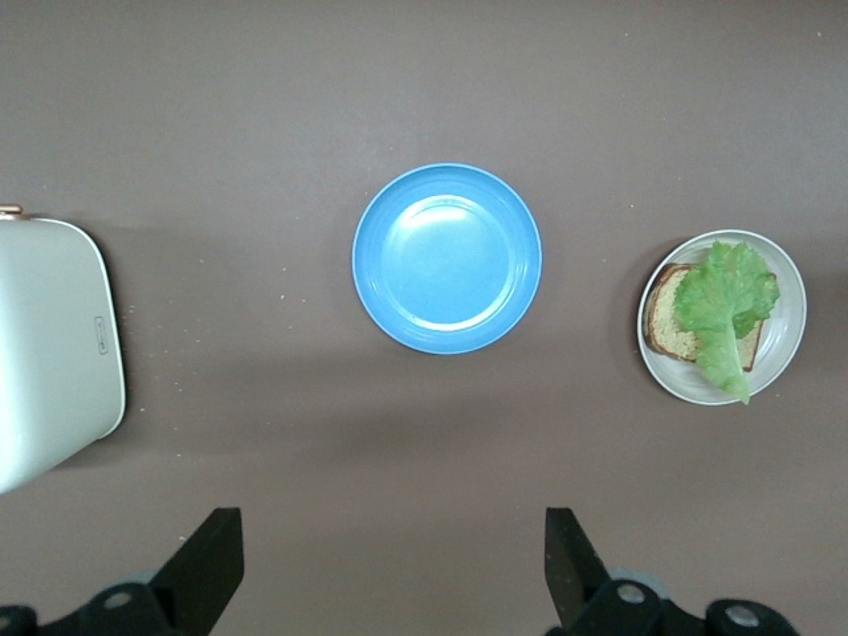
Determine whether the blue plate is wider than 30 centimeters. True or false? False.
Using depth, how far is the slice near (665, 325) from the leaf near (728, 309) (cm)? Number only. 6.3
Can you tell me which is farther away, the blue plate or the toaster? blue plate
